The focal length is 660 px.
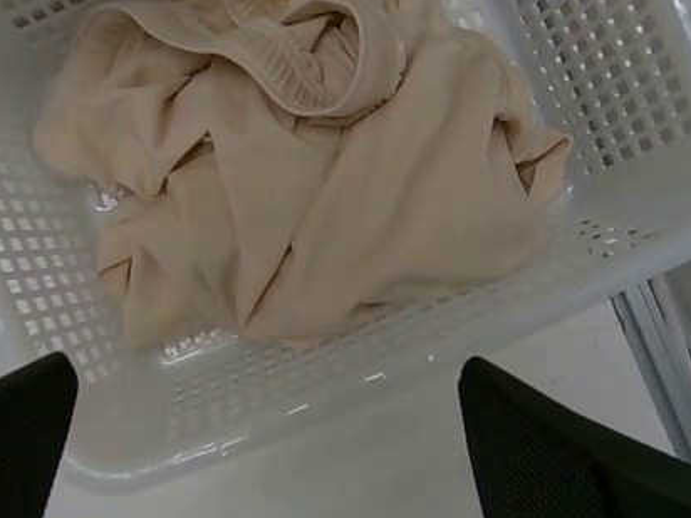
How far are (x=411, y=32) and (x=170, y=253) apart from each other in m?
0.176

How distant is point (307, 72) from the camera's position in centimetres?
31.5

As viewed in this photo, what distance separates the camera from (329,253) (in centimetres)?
30.9

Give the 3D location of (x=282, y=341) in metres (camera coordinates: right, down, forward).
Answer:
(-0.032, 0.042, 0.331)

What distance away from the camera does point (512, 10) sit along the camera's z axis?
400 millimetres

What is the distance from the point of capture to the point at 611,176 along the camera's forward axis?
0.373 meters

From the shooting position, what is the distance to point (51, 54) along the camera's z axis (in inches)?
14.30

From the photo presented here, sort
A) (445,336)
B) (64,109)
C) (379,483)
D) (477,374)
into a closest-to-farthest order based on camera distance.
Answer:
1. (477,374)
2. (445,336)
3. (64,109)
4. (379,483)

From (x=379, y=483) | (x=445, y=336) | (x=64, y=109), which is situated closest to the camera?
(x=445, y=336)

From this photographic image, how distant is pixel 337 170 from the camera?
312 millimetres

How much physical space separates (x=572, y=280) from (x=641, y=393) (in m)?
0.149

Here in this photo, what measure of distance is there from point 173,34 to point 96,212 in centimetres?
11.8

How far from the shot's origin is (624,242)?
0.324 meters

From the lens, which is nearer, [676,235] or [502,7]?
[676,235]

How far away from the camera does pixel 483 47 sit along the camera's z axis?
335mm

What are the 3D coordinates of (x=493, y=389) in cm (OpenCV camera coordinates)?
(2.8, 2.5, 12.6)

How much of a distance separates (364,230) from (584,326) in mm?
176

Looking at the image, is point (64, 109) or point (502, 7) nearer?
point (64, 109)

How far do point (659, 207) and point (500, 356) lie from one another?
0.123 metres

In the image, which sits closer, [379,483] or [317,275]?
[317,275]

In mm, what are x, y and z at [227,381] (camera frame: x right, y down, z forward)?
(-63, 65, 341)

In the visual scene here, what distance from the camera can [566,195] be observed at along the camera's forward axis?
39.7cm

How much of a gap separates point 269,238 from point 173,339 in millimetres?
110
